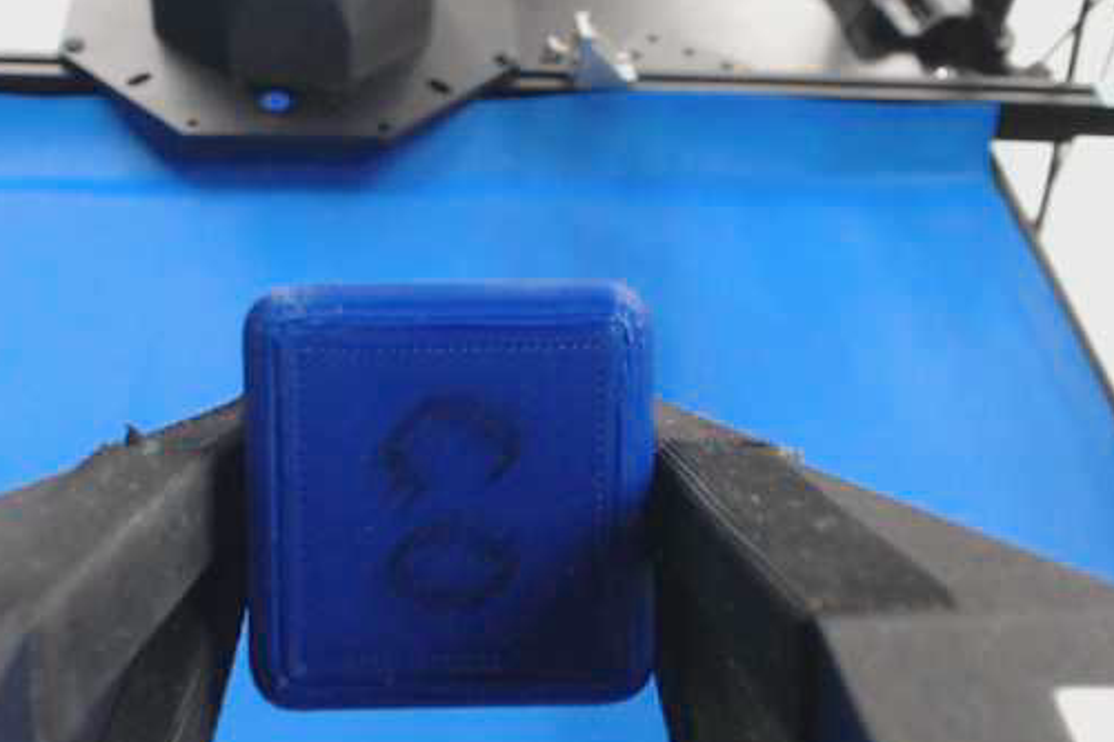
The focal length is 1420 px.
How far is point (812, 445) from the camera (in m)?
0.51
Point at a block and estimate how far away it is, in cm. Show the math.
Location: (450, 492)
Edge pixels: (446, 282), (455, 704)
Apparent size = √((455 − 446)² + (704 − 282)²) = 422 px
Physical size ≈ 4.1 cm
Distance from the camera = focal length × physical size ÷ apparent size = 1420 × 4.1 ÷ 422 = 13.8 cm
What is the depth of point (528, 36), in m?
0.67
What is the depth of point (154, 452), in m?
0.14
